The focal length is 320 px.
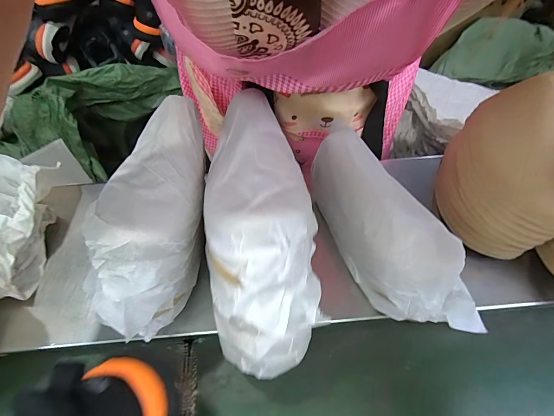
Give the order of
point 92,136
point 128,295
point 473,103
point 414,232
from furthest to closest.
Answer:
point 92,136
point 473,103
point 414,232
point 128,295

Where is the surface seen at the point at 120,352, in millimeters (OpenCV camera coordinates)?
(-183, 169, 374)

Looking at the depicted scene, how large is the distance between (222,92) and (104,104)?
0.65 metres

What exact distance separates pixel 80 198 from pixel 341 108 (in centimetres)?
40.0

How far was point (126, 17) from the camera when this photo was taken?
90.9 cm

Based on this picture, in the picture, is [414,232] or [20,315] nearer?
[414,232]

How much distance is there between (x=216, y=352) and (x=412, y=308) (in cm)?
22.0

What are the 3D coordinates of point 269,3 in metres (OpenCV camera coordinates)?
(-0.004, -0.119, 0.186)

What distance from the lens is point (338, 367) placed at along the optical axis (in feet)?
1.17

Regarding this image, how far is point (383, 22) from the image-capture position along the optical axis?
0.675 feet

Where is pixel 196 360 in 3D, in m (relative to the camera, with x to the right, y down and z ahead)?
(-0.092, 0.175, 0.366)

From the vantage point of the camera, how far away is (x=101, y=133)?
37.75 inches

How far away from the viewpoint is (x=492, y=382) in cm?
34.2

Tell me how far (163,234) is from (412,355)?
30.2 cm

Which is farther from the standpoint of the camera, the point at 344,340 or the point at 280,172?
the point at 344,340

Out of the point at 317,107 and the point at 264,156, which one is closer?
the point at 264,156

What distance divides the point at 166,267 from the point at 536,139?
410 mm

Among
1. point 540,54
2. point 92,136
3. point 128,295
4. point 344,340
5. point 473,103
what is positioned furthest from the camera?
point 540,54

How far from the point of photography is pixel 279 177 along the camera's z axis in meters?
0.29

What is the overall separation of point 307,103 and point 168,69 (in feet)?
2.46

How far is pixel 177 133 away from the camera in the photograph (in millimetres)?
344

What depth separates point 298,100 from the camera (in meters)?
0.40

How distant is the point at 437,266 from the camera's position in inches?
11.55
